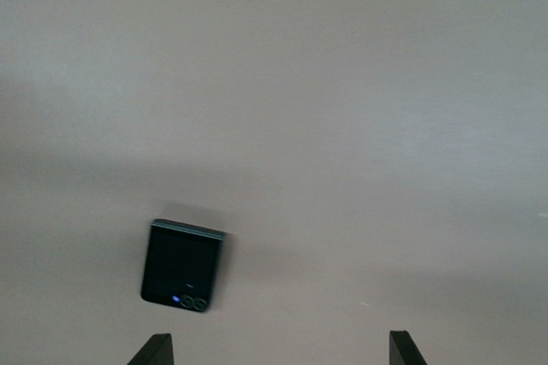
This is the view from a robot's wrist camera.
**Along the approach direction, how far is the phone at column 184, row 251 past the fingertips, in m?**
Around 0.20 meters

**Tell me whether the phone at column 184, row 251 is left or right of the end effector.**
Left

